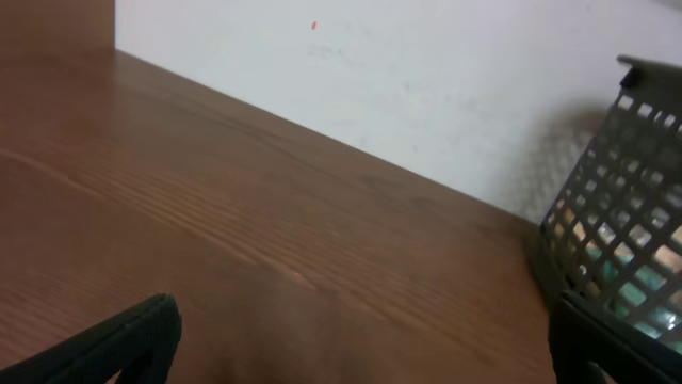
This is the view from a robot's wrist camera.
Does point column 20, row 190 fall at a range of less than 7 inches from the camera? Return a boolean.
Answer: false
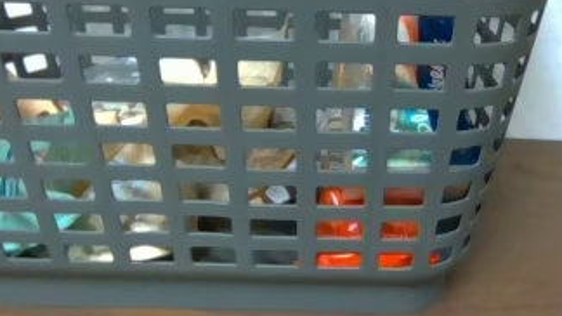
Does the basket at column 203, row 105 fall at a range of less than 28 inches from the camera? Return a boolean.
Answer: true
